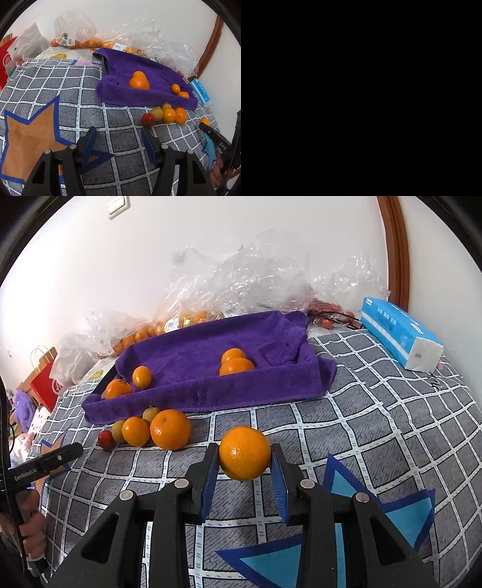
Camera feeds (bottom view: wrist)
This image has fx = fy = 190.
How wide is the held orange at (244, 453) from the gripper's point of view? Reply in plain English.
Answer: The real-world width of the held orange at (244, 453) is close to 1.2 in.
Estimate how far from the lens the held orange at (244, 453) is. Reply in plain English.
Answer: From the lens, the held orange at (244, 453) is about 4.0 in away.
